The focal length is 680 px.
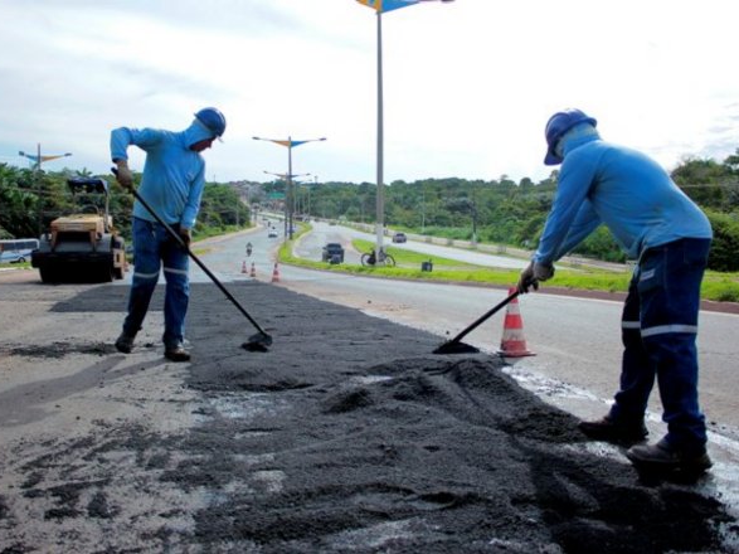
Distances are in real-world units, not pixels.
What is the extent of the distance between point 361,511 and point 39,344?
465 cm

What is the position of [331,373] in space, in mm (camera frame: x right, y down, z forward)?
(-254, 647, 4543)

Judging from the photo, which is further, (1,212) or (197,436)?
(1,212)

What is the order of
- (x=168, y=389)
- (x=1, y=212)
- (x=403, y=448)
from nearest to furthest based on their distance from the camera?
1. (x=403, y=448)
2. (x=168, y=389)
3. (x=1, y=212)

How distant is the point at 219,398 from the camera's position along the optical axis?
3.95 m

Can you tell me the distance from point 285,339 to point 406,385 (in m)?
2.36

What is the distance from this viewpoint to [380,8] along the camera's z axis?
20.4 metres

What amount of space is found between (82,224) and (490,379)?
51.1 feet

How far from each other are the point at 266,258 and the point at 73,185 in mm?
36246

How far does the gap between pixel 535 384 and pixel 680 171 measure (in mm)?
80378

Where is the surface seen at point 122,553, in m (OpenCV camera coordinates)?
(-0.74, 0.83, 2.02)

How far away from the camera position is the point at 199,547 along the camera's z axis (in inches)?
81.1

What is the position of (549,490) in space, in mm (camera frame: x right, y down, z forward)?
(673, 799, 2544)

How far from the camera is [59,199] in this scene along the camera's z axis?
2222 inches

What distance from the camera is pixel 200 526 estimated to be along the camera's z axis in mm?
2193

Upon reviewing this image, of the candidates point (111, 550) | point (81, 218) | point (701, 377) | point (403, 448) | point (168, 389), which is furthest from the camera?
point (81, 218)

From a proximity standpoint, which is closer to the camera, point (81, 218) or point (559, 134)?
point (559, 134)

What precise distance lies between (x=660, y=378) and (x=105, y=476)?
90.9 inches

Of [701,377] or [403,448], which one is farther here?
[701,377]

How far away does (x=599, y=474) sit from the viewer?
2.75 metres

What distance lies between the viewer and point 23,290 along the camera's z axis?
1375 cm

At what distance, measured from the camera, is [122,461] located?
2.83 m

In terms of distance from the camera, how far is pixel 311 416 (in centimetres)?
351
